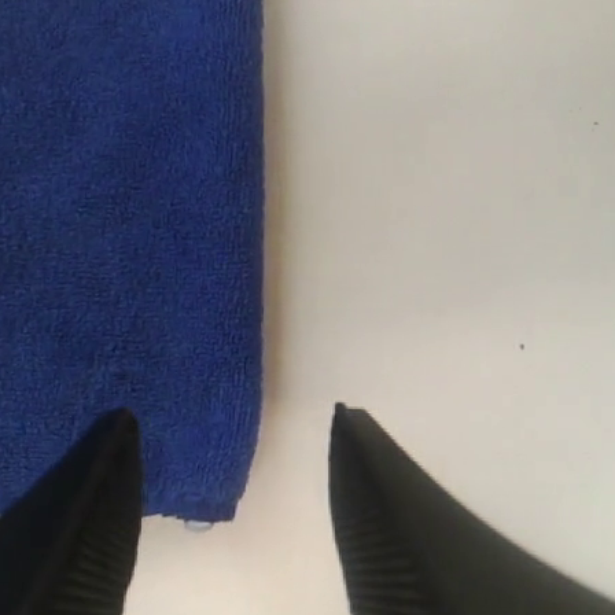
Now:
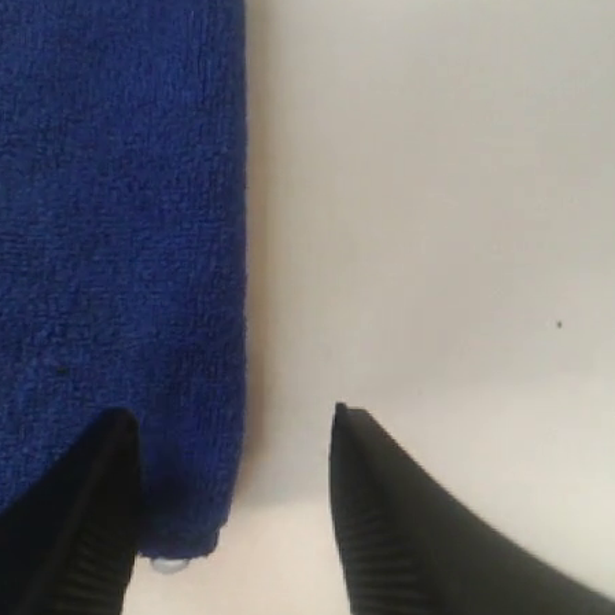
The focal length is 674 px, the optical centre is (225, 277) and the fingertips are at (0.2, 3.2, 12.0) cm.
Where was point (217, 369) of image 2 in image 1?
[240, 377]
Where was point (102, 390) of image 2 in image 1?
[152, 391]
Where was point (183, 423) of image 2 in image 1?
[213, 417]
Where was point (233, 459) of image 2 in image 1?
[251, 446]
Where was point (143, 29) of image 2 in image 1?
[186, 120]
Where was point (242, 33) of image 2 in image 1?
[260, 123]
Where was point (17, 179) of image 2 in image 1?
[92, 232]
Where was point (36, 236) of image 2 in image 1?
[105, 274]
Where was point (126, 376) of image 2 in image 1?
[171, 381]
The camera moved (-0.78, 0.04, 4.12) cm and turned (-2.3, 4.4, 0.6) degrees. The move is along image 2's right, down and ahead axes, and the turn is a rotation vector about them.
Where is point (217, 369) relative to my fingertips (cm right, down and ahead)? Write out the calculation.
Match in image 1: (240, 377)
Lens distortion: small
Corrected for the turn = (240, 377) rotated by (2.3, -4.4, -0.6) degrees = (189, 350)
Parallax in x = 189 - 217 = -28 px
Pixels from centre = 189 - 225 = -36 px
Depth = (focal length × move right - pixels from centre × move ahead) / parallax = (674 × (-0.78) - (-36) × 4.12) / (-28) = (-525.72 - (-148.32)) / (-28) = -377.4 / (-28) = 13.5 cm
Right of the camera = (x - centre x) × depth / focal length = (217 - 225) × 13.5 / 674 = -0.2 cm
Down from the camera = (y - centre y) × depth / focal length = (369 - 277) × 13.5 / 674 = 1.8 cm
From the fingertips = (right, down, depth) - fingertips = (-0.2, 1.8, 13.5) - (0.2, 3.2, 12.0) = (-0.4, -1.4, 1.5) cm
Between the fingers? no
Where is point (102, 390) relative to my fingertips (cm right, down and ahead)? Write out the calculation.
Match in image 1: (152, 391)
Lens distortion: small
Corrected for the turn = (152, 391) rotated by (2.3, -4.4, -0.6) degrees = (101, 365)
Parallax in y = 365 - 390 = -25 px
Pixels from centre = 365 - 277 = 88 px
Depth = (focal length × move down - pixels from centre × move ahead) / parallax = (674 × 0.04 - 88 × 4.12) / (-25) = (26.96 - 362.56) / (-25) = -335.6 / (-25) = 13.4 cm
Right of the camera = (x - centre x) × depth / focal length = (102 - 225) × 13.4 / 674 = -2.4 cm
Down from the camera = (y - centre y) × depth / focal length = (390 - 277) × 13.4 / 674 = 2.2 cm
From the fingertips = (right, down, depth) - fingertips = (-2.4, 2.2, 13.4) - (0.2, 3.2, 12.0) = (-2.6, -1.0, 1.4) cm
Between the fingers? no
